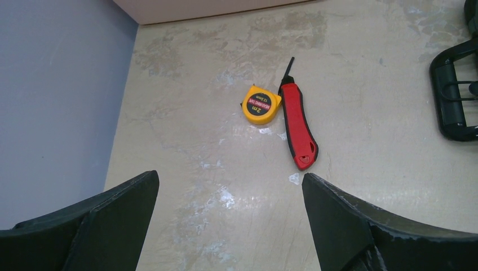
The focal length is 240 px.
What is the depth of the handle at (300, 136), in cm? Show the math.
True span: about 13.9 cm
Edge pixels: (284, 84), (309, 166)
Span in pixels = sqrt((309 - 284)^2 + (166 - 84)^2) = 86 px
Distance from the camera = focal length * true span / span in pixels = 240 * 13.9 / 86 = 38.8 cm
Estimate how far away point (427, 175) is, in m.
0.328
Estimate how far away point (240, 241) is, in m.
0.360
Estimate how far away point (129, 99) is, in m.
0.486
